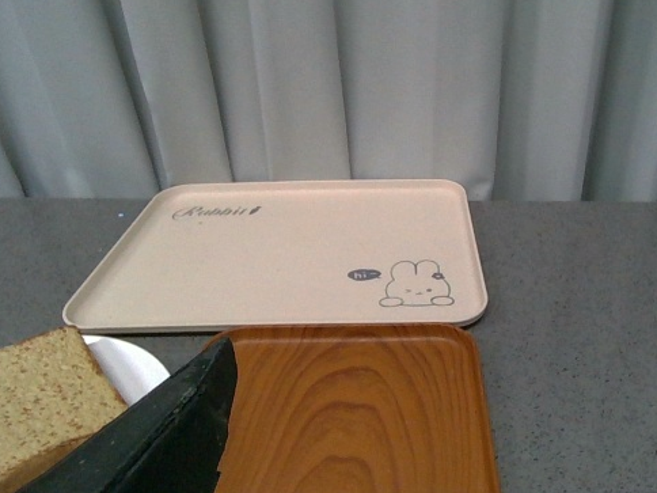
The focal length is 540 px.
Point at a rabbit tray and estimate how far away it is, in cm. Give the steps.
Pixel: (283, 250)
Edge pixels: (102, 260), (476, 250)
Span in the image = √((476 − 102)² + (260 − 250)²) = 374 px
Actual span ≈ 37.9 cm
Depth = focal length × actual span / span in the image = 540 × 37.9 / 374 = 54.7 cm
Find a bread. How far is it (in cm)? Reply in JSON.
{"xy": [30, 406], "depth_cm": 32.4}
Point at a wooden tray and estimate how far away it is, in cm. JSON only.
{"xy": [350, 442], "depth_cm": 36.5}
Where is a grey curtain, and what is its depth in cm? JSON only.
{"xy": [403, 33], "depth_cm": 57.9}
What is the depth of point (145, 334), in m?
0.467
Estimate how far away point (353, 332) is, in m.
0.451
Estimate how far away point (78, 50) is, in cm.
58.3
